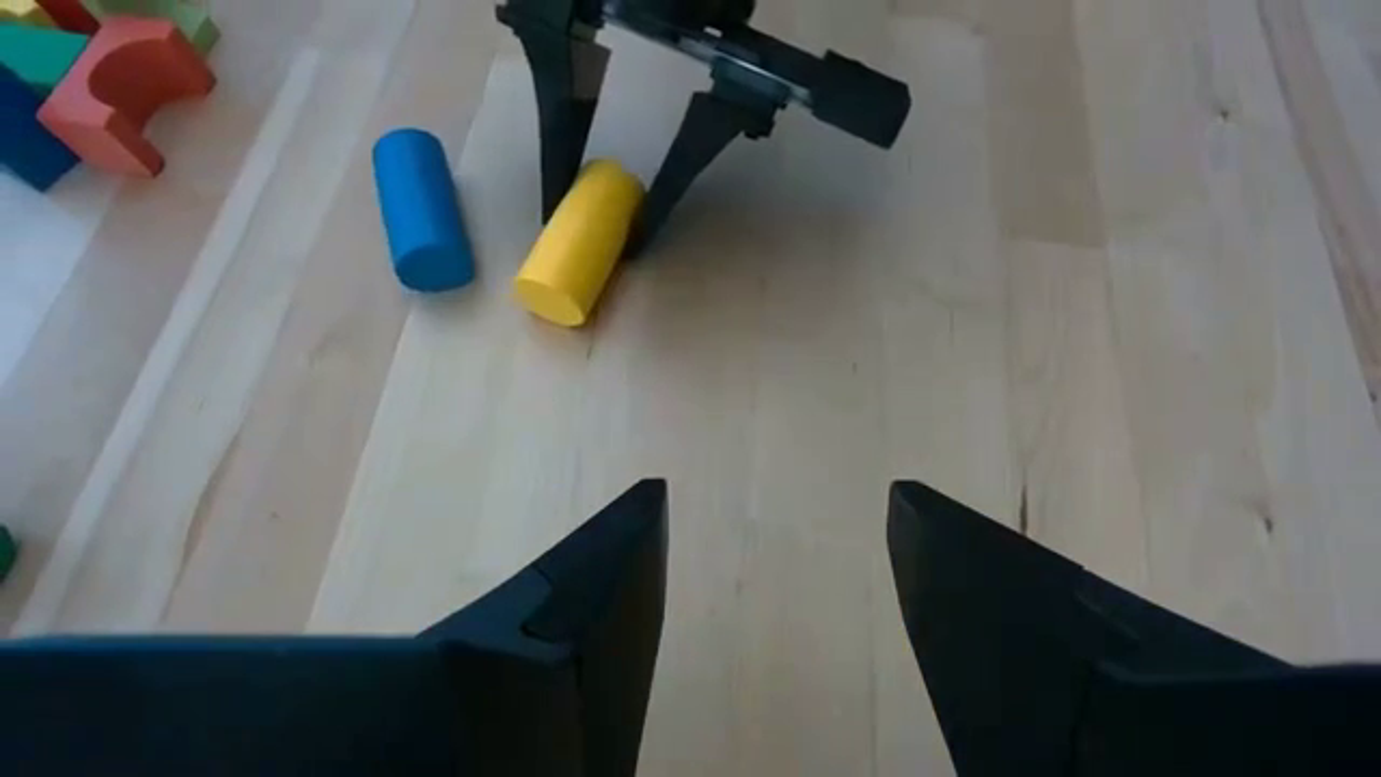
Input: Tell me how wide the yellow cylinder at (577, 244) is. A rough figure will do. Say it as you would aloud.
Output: three centimetres
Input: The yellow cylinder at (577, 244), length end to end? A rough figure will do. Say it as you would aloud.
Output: seven centimetres
